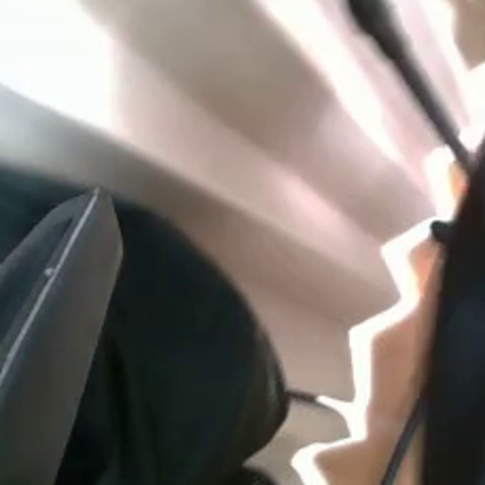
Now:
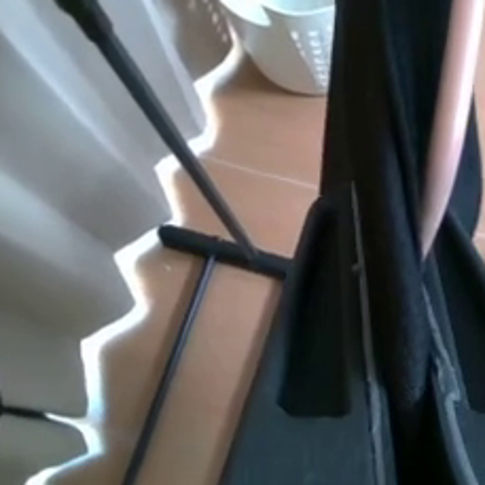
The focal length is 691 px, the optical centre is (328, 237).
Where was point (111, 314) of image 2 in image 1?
[379, 305]
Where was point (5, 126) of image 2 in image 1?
[297, 134]
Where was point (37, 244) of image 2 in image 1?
[319, 242]
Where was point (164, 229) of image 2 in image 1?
[434, 225]
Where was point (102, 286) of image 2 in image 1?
[372, 279]
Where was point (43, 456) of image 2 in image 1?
[311, 434]
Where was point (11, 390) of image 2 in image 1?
[291, 375]
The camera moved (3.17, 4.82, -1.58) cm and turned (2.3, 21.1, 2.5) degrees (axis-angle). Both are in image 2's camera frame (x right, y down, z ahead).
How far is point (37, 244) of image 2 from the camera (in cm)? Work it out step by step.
Match in image 1: (319, 242)
Lens distortion: small
With the camera's turn undone = (319, 242) rotated by (-2.3, -21.1, -2.5) degrees = (52, 278)
Disparity in y = 278 - 244 = 34 px
Pixels from centre = 278 - 237 = 41 px
Depth = (focal length × move down - pixels from centre × move ahead) / disparity = (691 × 4.82 - 41 × (-1.58)) / 34 = (3330.62 - (-64.78)) / 34 = 3395.4 / 34 = 99.9 cm
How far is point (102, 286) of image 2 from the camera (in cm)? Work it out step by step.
Match in image 1: (372, 279)
Lens distortion: small
With the camera's turn undone = (372, 279) rotated by (-2.3, -21.1, -2.5) degrees = (113, 314)
Disparity in y = 314 - 286 = 28 px
Pixels from centre = 314 - 237 = 77 px
Depth = (focal length × move down - pixels from centre × move ahead) / disparity = (691 × 4.82 - 77 × (-1.58)) / 28 = (3330.62 - (-121.66)) / 28 = 3452.28 / 28 = 123.3 cm
